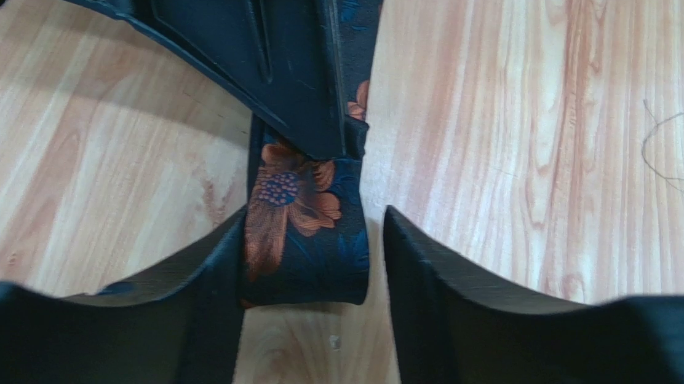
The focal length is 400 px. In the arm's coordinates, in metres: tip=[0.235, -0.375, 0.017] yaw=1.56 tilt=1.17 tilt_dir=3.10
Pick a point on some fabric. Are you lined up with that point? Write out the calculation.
Fabric: pixel (305, 266)
Spot straight below the gripper: (318, 217)
Gap right in the image ~ -0.005 m
Gap up in the image ~ -0.020 m
Image right, in the arm's axes = (cos(yaw), sin(yaw)) = (cos(1.56), sin(1.56)) = (0.011, 1.000)
Image up, in the arm's axes = (-sin(yaw), cos(yaw)) = (-1.000, 0.011)
Move = gap right * image right + gap up * image up = -0.005 * (0.011, 1.000) + (-0.020) * (-1.000, 0.011) = (0.020, -0.005) m
New position = tip + move = (0.235, -0.375) + (0.020, -0.005) = (0.255, -0.380) m
Distance to move = sqrt(0.020**2 + (-0.005)**2) = 0.021 m
Lined up (within 0.02 m)? 0.021 >= 0.02, so no
